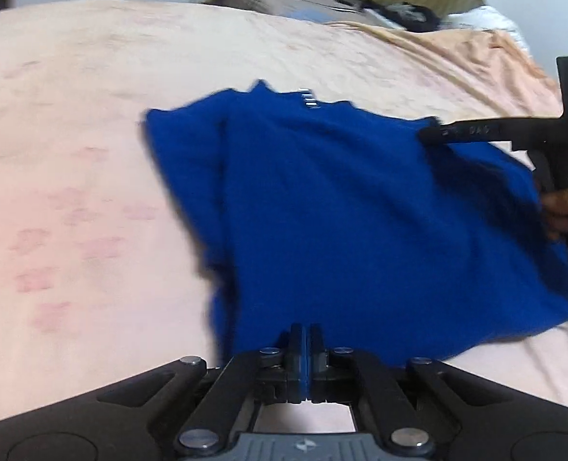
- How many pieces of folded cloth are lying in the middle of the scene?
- Just one
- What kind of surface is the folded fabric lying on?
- It is lying on a pale sheet with faint pink markings, which looks like a bed covering.
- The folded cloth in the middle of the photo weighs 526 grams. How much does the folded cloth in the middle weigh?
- The folded cloth weighs 526 grams.
- Roughly how far is the blue garment near (357, 225) from the spot near (309, 101) in the actual scene?
- I'd say 7.1 inches.
- Camera distance of the surface at (448, 201)?
- Roughly 10.5 inches.
- Tell me how much more distant the surface at (313, 37) is than the spot near (309, 101).
- About 8.4 inches.
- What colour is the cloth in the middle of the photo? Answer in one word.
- Blue
